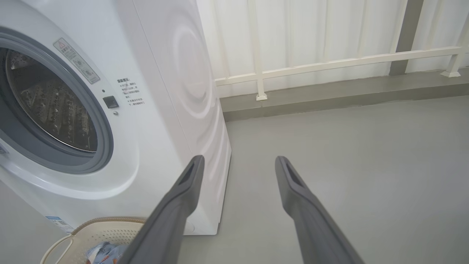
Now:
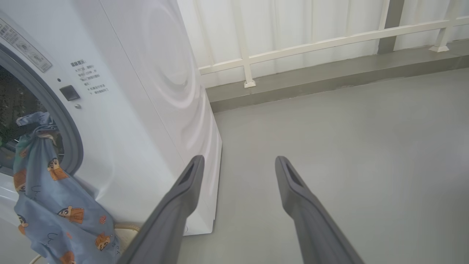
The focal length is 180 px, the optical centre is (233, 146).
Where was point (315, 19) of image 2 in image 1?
[328, 40]
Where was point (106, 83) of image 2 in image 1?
[143, 97]
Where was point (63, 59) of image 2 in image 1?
[109, 75]
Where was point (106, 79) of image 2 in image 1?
[144, 94]
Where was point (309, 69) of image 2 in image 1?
[320, 86]
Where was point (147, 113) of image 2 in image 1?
[172, 123]
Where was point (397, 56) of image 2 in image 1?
[409, 79]
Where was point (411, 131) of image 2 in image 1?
[416, 153]
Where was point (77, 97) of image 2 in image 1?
[116, 106]
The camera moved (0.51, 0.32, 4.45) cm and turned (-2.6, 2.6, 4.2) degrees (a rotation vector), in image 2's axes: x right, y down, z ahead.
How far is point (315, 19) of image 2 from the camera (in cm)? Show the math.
In image 1: (328, 40)
Lens distortion: small
With the camera's turn undone = (328, 40) rotated by (2.6, -2.6, -4.2) degrees = (312, 25)
Disparity in y = 25 - 19 = 6 px, too small to triangulate
Depth ≈ 93.8 cm
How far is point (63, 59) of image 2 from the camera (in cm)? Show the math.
In image 1: (109, 75)
Lens distortion: too large to triangulate
Depth ≈ 22.0 cm
